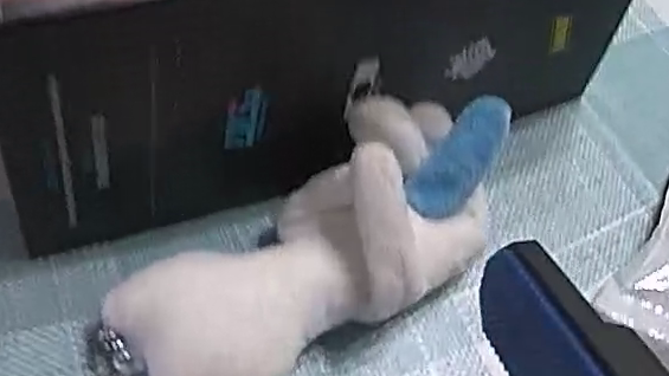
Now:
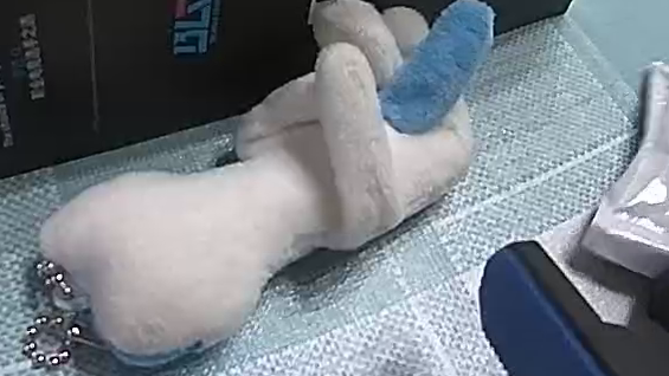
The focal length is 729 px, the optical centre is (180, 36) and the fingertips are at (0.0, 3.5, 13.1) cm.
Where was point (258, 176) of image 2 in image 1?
[296, 256]
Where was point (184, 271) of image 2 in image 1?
[228, 339]
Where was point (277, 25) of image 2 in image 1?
[316, 119]
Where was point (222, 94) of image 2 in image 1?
[264, 177]
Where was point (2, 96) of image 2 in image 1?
[71, 184]
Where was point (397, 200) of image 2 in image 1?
[420, 277]
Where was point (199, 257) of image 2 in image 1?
[242, 326]
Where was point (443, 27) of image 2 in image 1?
[465, 123]
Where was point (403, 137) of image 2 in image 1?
[426, 222]
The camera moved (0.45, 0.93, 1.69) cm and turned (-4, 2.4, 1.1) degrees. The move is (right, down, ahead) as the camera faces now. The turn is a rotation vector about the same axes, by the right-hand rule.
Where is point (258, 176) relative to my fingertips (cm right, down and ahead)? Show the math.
Match in image 1: (296, 256)
Lens distortion: too large to triangulate
Estimated depth: about 13.0 cm
Right of the camera = (x - centre x) * depth / focal length = (258 - 180) * 13.0 / 729 = 1.4 cm
Down from the camera = (y - centre y) * depth / focal length = (176 - 36) * 13.0 / 729 = 2.5 cm
From the fingertips = (right, down, depth) - fingertips = (1.4, 2.5, 13.0) - (0.0, 3.5, 13.1) = (1.4, -1.0, -0.1) cm
Between the fingers? yes
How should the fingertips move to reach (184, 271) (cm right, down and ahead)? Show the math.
Match in image 1: (228, 339)
Lens distortion: too large to triangulate
Estimated depth: about 11.6 cm
Right of the camera: about 0.1 cm
Down from the camera: about 3.9 cm
From the fingertips = (right, down, depth) - fingertips = (0.1, 3.9, 11.6) - (0.0, 3.5, 13.1) = (0.1, 0.4, -1.5) cm
Between the fingers? yes
